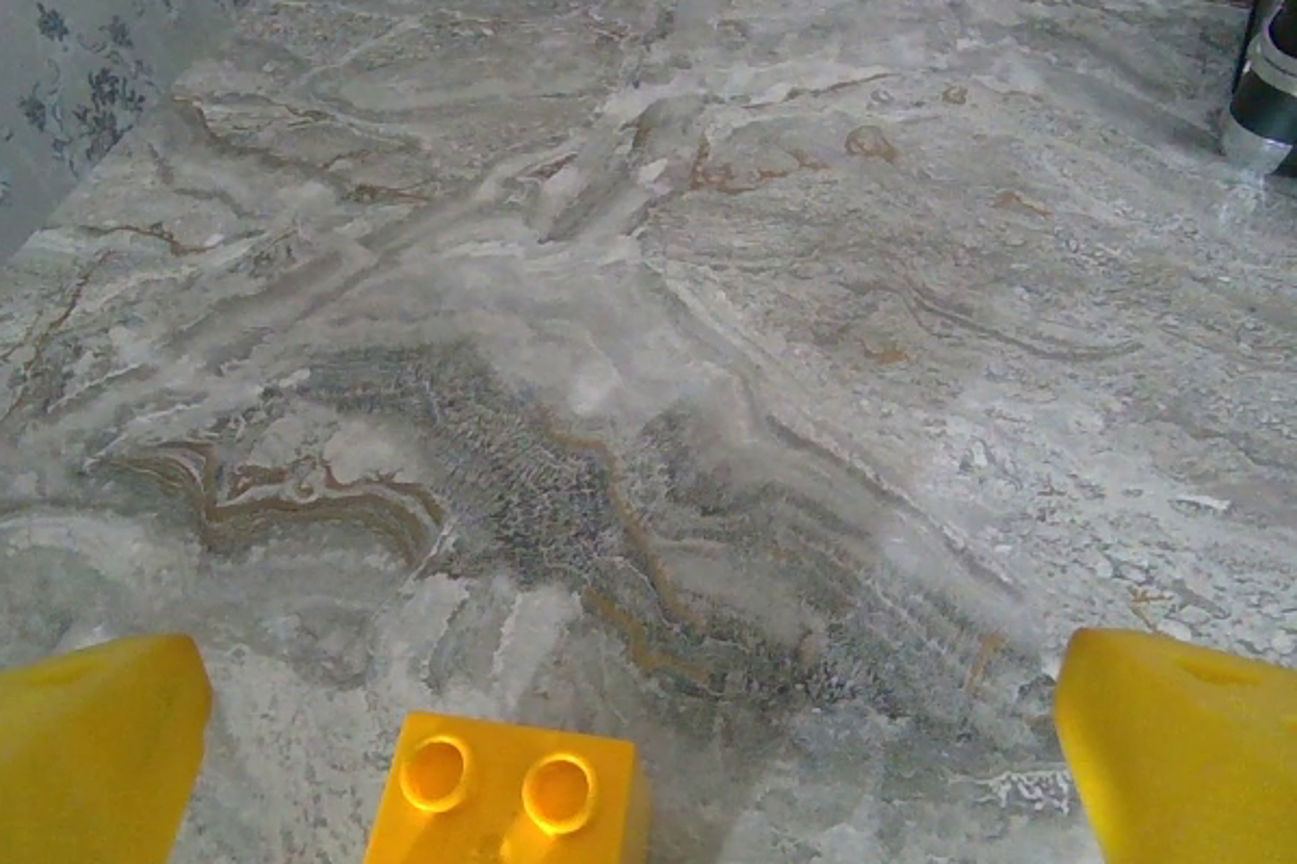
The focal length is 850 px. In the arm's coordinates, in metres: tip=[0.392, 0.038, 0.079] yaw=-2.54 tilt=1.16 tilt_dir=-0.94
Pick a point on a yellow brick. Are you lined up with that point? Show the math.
Yellow brick: pixel (507, 804)
Where the gripper would land if lowered straight down: (641, 751)
Error right in the picture ≈ -0.018 m
Error up in the picture ≈ -0.006 m
Picture right, in the arm's axes = (cos(yaw), sin(yaw)) = (cos(-2.54), sin(-2.54)) = (-0.824, -0.566)
Picture up, in the arm's axes = (-sin(yaw), cos(yaw)) = (0.566, -0.824)
Move = error right * picture right + error up * picture up = -0.018 * (-0.824, -0.566) + (-0.006) * (0.566, -0.824) = (0.011, 0.015) m
Target = tip + move = (0.392, 0.038) + (0.011, 0.015) = (0.403, 0.053) m
Length of the move = sqrt(0.011^2 + 0.015^2) = 0.019 m
Lined up (within 0.02 m)? 0.019 < 0.02, so yes
